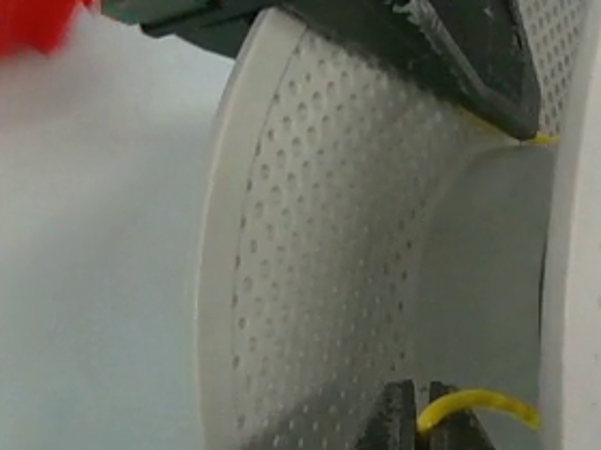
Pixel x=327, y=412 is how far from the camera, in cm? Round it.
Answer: 16 cm.
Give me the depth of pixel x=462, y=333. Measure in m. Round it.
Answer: 0.18 m.
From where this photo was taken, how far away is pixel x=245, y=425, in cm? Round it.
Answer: 14 cm.
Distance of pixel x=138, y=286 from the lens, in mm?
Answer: 304 mm.
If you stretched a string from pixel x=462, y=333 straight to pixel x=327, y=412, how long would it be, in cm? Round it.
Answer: 4 cm.
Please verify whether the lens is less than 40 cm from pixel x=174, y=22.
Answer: Yes.
